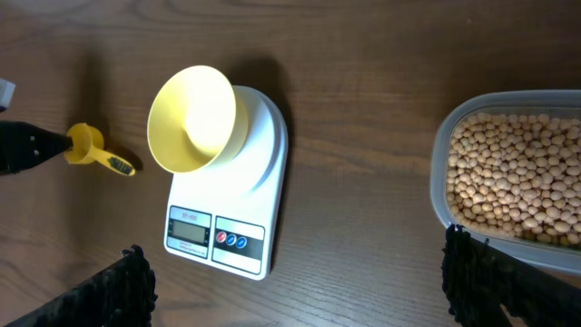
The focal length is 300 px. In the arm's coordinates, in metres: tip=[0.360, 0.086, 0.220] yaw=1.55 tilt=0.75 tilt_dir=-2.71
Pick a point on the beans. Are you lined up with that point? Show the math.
Beans: pixel (512, 173)
Spot straight below the gripper: (371, 244)
Error right in the image ≈ 0.114 m
Error up in the image ≈ 0.057 m
Image right, in the arm's axes = (cos(yaw), sin(yaw)) = (cos(1.55), sin(1.55)) = (0.021, 1.000)
Image up, in the arm's axes = (-sin(yaw), cos(yaw)) = (-1.000, 0.021)
Move = error right * image right + error up * image up = 0.114 * (0.021, 1.000) + 0.057 * (-1.000, 0.021) = (-0.055, 0.115) m
Goal = tip + move = (0.360, 0.086) + (-0.055, 0.115) = (0.305, 0.201) m
Distance to move = sqrt((-0.055)^2 + 0.115^2) = 0.127 m
Lined up (within 0.02 m)? 0.127 >= 0.02, so no
